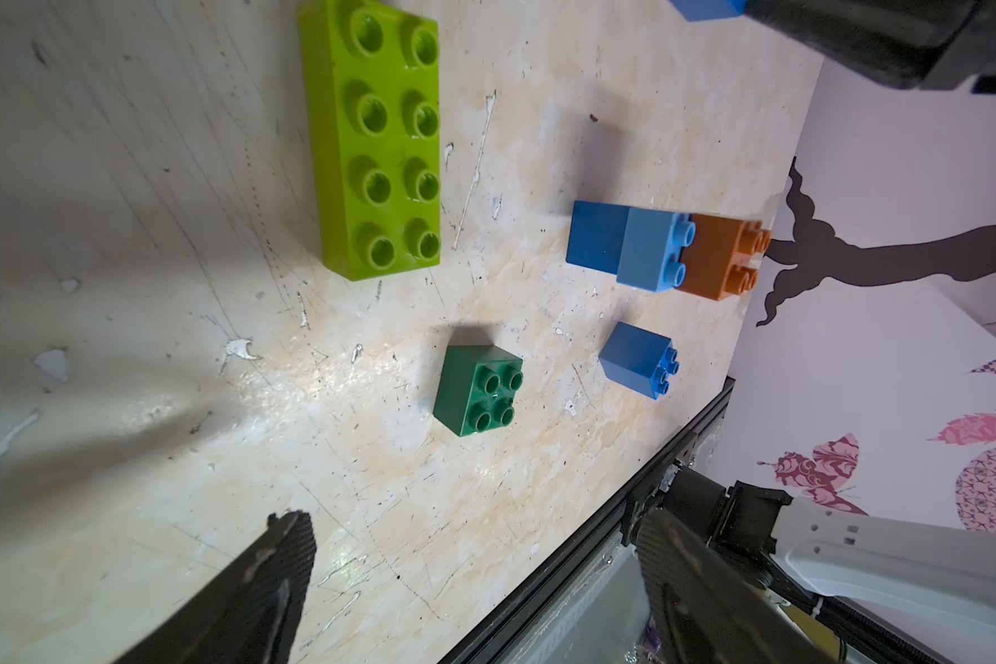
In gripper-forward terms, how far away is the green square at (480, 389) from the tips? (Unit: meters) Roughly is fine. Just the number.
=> 0.06
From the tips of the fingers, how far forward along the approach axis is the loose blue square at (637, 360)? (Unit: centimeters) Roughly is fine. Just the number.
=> 16
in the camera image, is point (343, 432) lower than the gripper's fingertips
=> no
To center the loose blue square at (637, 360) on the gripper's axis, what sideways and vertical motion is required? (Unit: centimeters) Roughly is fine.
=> 11 right, then 5 down
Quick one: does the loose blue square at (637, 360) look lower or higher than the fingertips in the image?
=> higher
